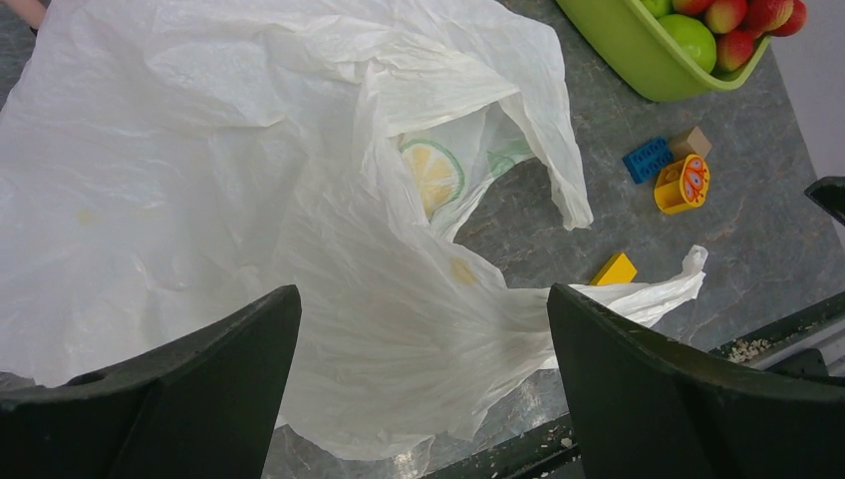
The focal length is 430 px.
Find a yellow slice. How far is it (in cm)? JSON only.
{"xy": [435, 169], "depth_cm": 30.2}
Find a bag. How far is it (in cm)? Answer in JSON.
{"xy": [371, 134], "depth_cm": 19.4}
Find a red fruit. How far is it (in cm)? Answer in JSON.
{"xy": [719, 24], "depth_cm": 42.7}
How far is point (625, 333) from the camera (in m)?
0.098
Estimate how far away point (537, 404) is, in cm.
35.6
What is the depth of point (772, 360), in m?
0.492
